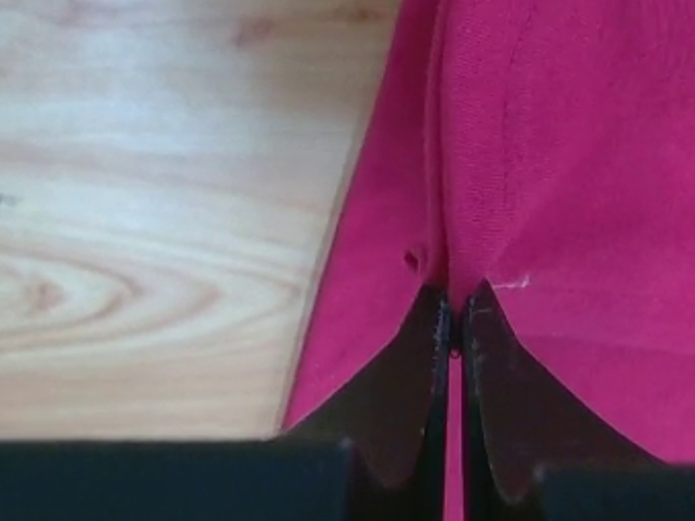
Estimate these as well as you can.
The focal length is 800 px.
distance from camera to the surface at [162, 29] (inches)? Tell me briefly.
From the lens, the surface at [162, 29] is about 6.2 in away.

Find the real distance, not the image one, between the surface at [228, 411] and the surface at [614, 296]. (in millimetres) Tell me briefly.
The surface at [614, 296] lies at a distance from the surface at [228, 411] of about 104 mm.

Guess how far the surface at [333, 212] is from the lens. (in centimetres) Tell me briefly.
From where the picture was taken, the surface at [333, 212] is about 18.5 cm away.

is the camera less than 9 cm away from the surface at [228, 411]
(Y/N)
N

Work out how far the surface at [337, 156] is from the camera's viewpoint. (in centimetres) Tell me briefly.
The range from the camera to the surface at [337, 156] is 17.7 cm.

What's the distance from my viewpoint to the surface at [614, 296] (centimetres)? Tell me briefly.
The camera sees the surface at [614, 296] at a depth of 20.1 cm.

